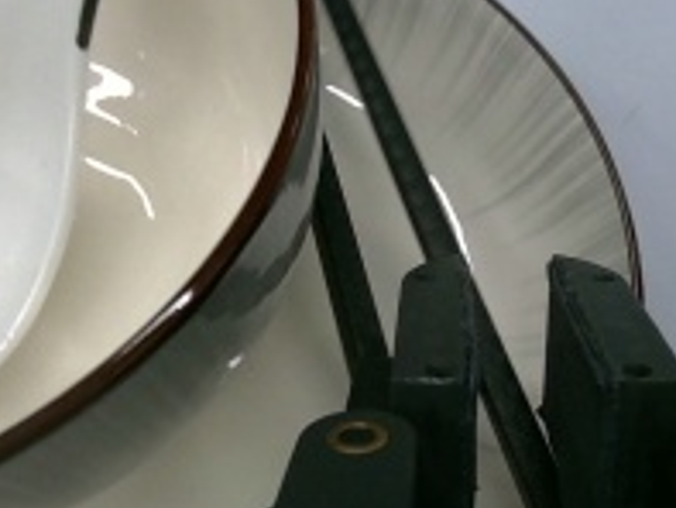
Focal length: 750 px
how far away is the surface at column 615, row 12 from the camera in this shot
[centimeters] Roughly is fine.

About 18 cm.

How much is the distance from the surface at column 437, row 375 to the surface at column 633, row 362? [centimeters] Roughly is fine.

About 2 cm.

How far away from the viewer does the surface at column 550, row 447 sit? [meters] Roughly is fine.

About 0.09 m.

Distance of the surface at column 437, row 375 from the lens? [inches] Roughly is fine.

About 3 in.

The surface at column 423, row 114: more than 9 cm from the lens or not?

Yes.

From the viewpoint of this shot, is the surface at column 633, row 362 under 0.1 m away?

Yes.

